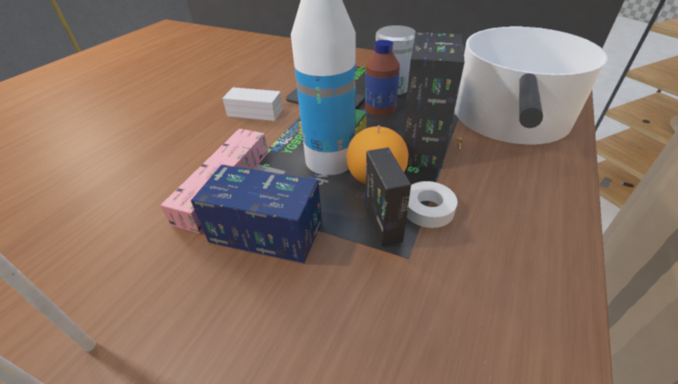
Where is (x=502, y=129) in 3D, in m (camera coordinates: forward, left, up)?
(0.554, -0.256, 0.098)

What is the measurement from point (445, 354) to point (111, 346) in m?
0.31

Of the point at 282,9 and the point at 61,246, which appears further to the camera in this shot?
the point at 282,9

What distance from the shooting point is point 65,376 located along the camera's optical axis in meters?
0.32

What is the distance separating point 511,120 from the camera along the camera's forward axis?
53.9 cm

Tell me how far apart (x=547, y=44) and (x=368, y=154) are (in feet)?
1.49

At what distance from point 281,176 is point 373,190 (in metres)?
0.11

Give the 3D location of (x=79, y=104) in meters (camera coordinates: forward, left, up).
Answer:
(0.705, 0.517, 0.175)

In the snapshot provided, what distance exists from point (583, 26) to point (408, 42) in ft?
1.40

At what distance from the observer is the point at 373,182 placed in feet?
1.30

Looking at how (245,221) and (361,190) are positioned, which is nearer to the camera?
(245,221)

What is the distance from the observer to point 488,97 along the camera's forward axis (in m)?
0.54

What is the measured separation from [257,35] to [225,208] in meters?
0.76

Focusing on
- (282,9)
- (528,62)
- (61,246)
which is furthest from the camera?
(282,9)

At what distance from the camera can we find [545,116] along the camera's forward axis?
52.3cm

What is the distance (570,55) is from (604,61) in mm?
102

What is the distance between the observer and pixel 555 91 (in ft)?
1.62

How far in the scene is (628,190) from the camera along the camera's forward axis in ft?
4.74

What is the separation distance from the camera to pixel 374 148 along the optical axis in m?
0.44

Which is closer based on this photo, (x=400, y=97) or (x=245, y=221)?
(x=245, y=221)

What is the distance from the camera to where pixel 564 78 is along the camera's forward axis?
482 mm

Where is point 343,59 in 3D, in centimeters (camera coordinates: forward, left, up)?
(41.1, -0.5, 15.4)

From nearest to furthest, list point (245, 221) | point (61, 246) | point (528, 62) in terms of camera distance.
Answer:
point (245, 221) < point (61, 246) < point (528, 62)
